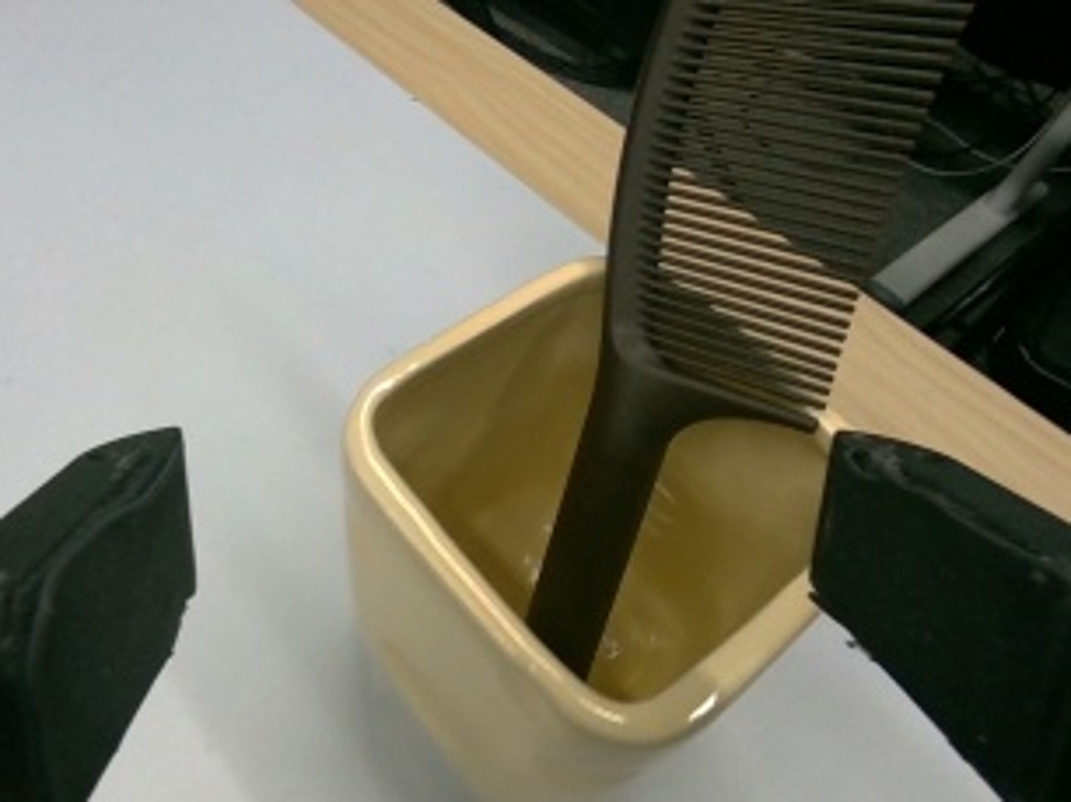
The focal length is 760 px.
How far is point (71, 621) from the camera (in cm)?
6.4
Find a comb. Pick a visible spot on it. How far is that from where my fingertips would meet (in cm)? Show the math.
Where the fingertips would meet: at (499, 463), depth ≈ 11.2 cm
Comb: at (789, 82), depth ≈ 13.2 cm
Forward = object depth - fingertip depth = 13.2 - 11.2 = 2.0 cm
Right of the fingertips ≈ 5.2 cm
Down from the fingertips ≈ -6.5 cm
Total distance = √(forward² + right² + down²) = √(2.0² + 5.2² + (-6.5)²) = 8.6 cm
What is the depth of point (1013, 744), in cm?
6.7
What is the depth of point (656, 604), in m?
0.219
